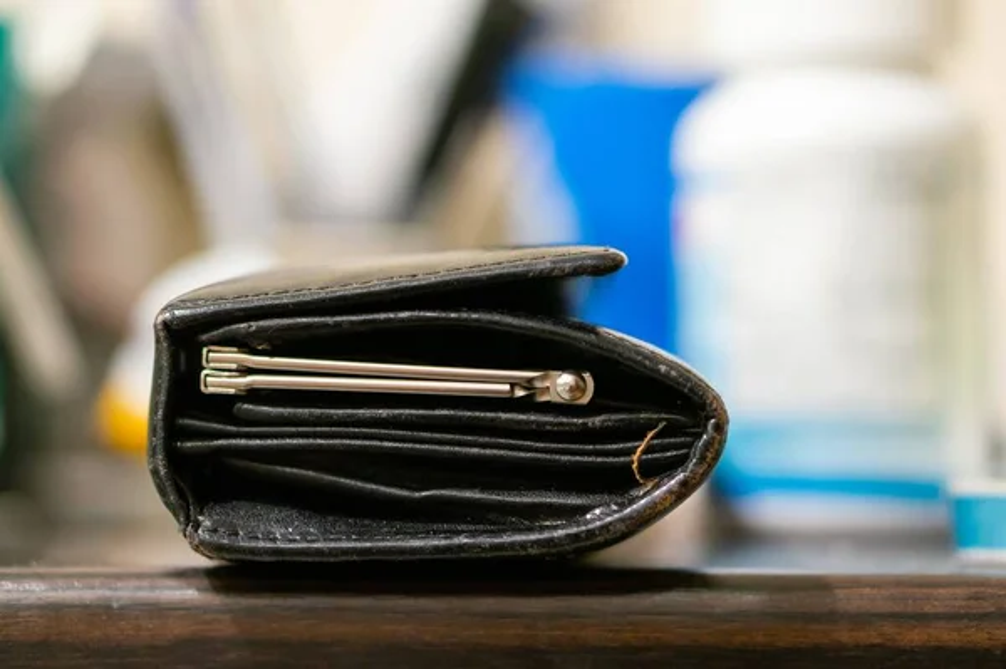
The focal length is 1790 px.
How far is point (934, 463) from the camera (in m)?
0.421
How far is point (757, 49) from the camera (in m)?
0.458
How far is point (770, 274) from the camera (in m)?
0.427
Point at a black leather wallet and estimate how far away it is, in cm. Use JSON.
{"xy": [421, 413], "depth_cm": 30.8}
